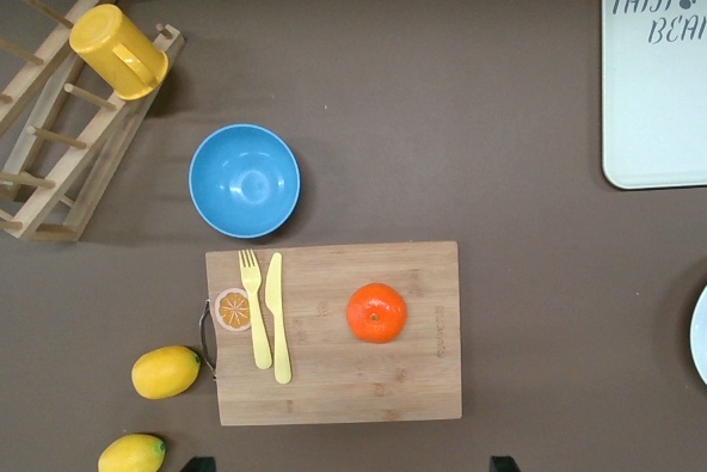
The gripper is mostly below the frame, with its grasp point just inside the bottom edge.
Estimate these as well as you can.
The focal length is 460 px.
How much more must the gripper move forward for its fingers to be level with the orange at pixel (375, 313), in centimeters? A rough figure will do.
39 cm.
